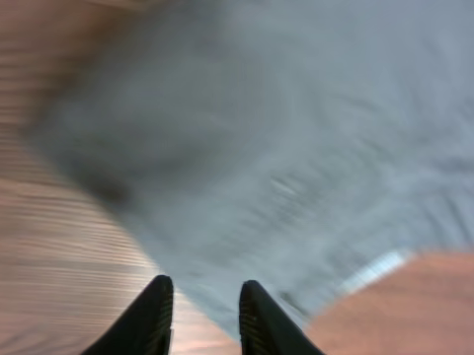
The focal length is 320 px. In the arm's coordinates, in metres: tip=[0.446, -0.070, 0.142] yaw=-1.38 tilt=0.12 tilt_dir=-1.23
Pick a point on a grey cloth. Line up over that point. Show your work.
Grey cloth: at (287, 132)
Spot straight below the gripper: (183, 138)
Gap right in the picture: about 0.076 m
Gap up in the picture: about 0.003 m
Picture right, in the arm's axes = (cos(yaw), sin(yaw)) = (cos(-1.38), sin(-1.38)) = (0.190, -0.982)
Picture up, in the arm's axes = (-sin(yaw), cos(yaw)) = (0.982, 0.190)
Move = gap right * picture right + gap up * picture up = 0.076 * (0.190, -0.982) + 0.003 * (0.982, 0.190) = (0.017, -0.074) m
Goal = tip + move = (0.446, -0.070) + (0.017, -0.074) = (0.463, -0.144) m
Distance to move = sqrt(0.017^2 + (-0.074)^2) = 0.076 m
Already lined up (within 0.02 m)? 0.076 >= 0.02, so no
